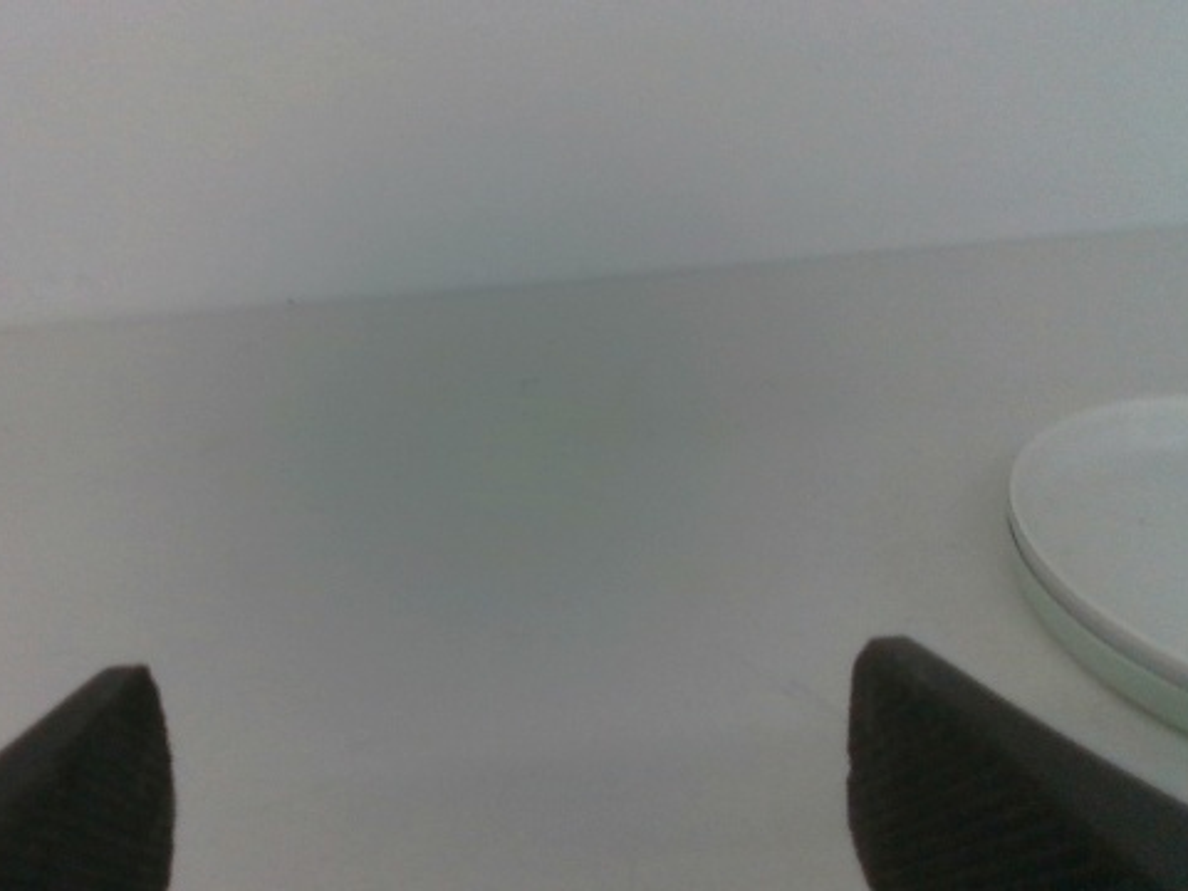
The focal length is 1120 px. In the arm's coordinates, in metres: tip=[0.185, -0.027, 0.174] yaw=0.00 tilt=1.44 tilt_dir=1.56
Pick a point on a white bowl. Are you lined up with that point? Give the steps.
White bowl: at (1176, 518)
Going straight down, the gripper lands: below the picture
Error right in the picture ≈ 0.258 m
Error up in the picture ≈ 0.264 m
Picture right, in the arm's axes = (cos(yaw), sin(yaw)) = (cos(0.00), sin(0.00)) = (1.000, 0.000)
Picture up, in the arm's axes = (-sin(yaw), cos(yaw)) = (0.000, 1.000)
Move = error right × picture right + error up × picture up = 0.258 × (1.000, 0.000) + 0.264 × (0.000, 1.000) = (0.258, 0.264) m
Target = tip + move = (0.185, -0.027) + (0.258, 0.264) = (0.443, 0.237) m
Distance to move = √(0.258² + 0.264²) = 0.369 m
Lined up (within 0.02 m)? 0.369 ≥ 0.02, so no
